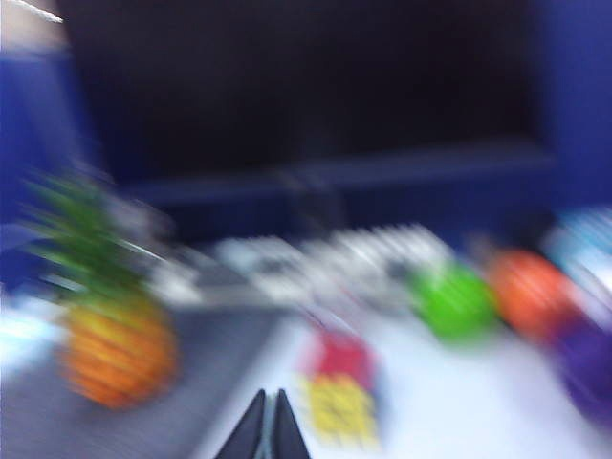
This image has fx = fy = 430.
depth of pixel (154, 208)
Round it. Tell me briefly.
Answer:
Approximately 76 centimetres.
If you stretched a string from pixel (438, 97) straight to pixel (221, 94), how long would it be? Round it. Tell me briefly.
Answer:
approx 28 centimetres
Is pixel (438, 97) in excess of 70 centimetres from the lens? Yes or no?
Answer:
no
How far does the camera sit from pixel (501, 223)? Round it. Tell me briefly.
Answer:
I'd estimate 64 centimetres.
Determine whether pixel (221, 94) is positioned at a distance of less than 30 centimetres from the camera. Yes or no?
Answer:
no
